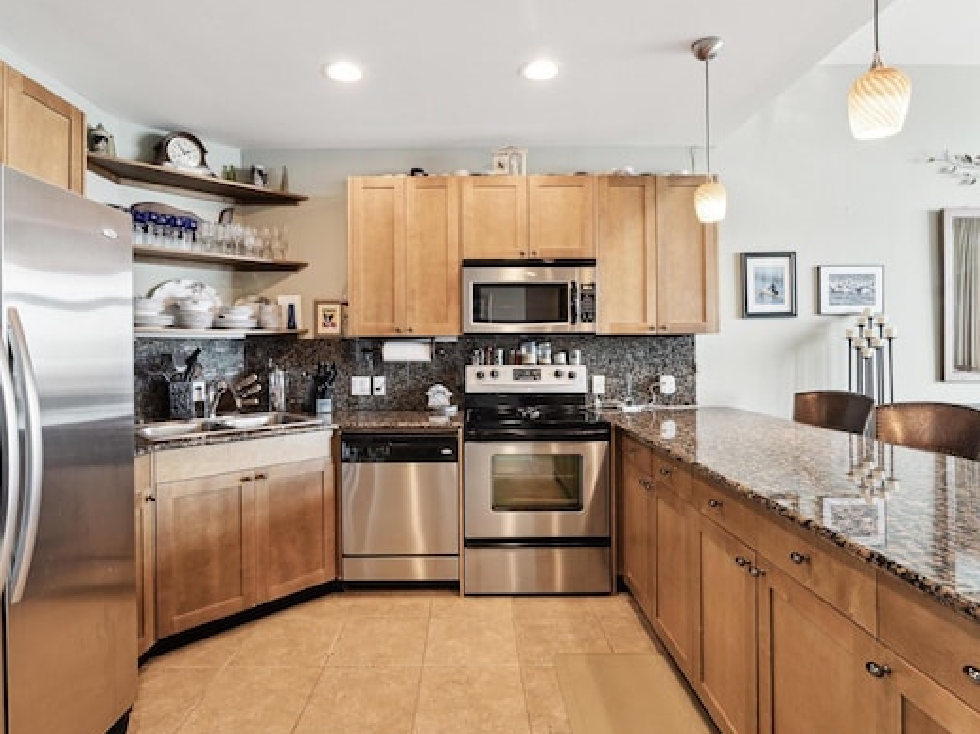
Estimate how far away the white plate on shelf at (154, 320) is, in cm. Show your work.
Endpoints: (134, 321), (173, 321)
Physical size: about 20.2 cm
Size in pixels = 173 - 134 = 39 px
Focal length: about 530 px
Distance = focal length * physical size / size in pixels = 530 * 20.2 / 39 = 274.5 cm
